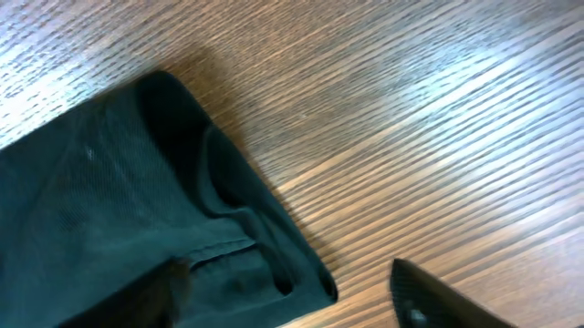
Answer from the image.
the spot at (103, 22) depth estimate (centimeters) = 11
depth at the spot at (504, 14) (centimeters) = 12
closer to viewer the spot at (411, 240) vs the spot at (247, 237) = spot at (247, 237)
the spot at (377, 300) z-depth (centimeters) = 21
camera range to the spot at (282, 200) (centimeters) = 16
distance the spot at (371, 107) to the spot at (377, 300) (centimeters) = 15
